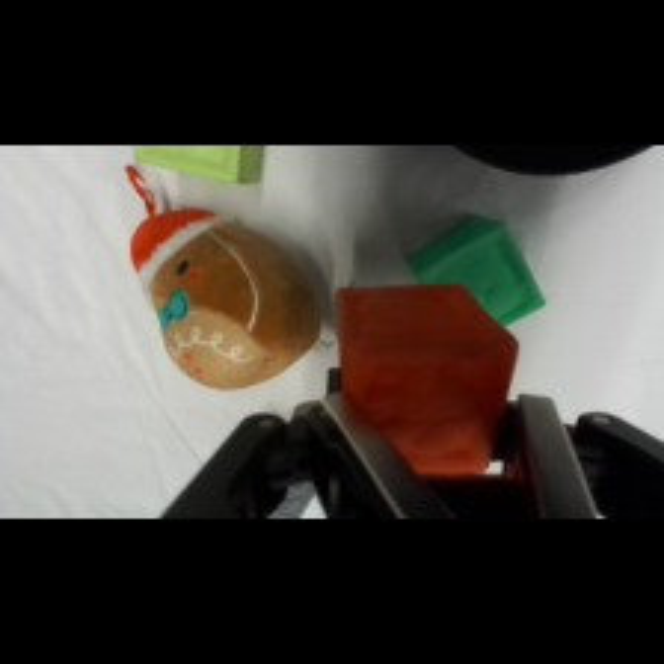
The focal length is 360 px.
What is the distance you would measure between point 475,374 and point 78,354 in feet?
1.014

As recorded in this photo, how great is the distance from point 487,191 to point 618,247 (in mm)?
98

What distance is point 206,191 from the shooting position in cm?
24.1

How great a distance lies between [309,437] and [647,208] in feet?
0.882

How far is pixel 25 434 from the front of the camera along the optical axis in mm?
324

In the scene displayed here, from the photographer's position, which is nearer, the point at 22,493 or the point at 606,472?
the point at 606,472

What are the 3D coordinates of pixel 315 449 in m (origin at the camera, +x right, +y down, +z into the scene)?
(-0.005, 0.033, 0.105)

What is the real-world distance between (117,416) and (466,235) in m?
0.312

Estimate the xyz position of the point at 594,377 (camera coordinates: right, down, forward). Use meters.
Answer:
(0.200, 0.032, 0.274)

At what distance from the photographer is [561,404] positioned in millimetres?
283

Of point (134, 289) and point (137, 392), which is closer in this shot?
point (134, 289)

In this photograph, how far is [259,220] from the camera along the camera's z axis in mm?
246

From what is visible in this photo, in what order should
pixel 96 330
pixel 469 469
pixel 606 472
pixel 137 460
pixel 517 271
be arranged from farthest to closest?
pixel 137 460, pixel 96 330, pixel 517 271, pixel 469 469, pixel 606 472

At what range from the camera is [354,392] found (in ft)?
0.378

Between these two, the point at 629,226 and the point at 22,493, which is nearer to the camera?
the point at 629,226

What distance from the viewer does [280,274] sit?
19.3cm

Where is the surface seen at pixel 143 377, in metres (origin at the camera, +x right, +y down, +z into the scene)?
(-0.157, 0.034, 0.296)

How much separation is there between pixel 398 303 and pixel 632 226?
20.4 cm

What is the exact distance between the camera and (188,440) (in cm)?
31.6

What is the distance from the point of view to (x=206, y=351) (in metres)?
0.185

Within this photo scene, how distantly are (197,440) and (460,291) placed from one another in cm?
26.3

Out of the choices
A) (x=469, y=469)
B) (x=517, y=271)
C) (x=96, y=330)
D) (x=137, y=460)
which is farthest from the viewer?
(x=137, y=460)

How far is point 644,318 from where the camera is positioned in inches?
10.09
